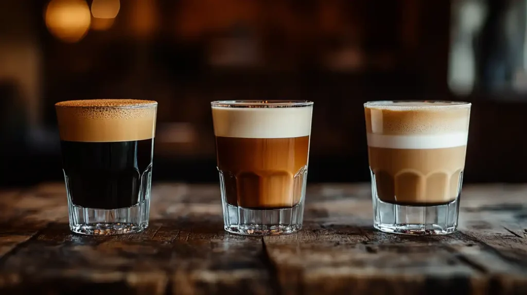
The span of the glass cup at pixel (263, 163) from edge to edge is 2.3 in.
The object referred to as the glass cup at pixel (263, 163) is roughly 3.5 in long.
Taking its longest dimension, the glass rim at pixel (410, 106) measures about 2.9 in.
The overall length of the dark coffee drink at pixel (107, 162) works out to 3.5 in.
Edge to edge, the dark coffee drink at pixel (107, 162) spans 2.3 in.
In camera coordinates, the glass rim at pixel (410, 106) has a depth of 25.3 in.
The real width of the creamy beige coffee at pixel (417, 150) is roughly 2.7 in.
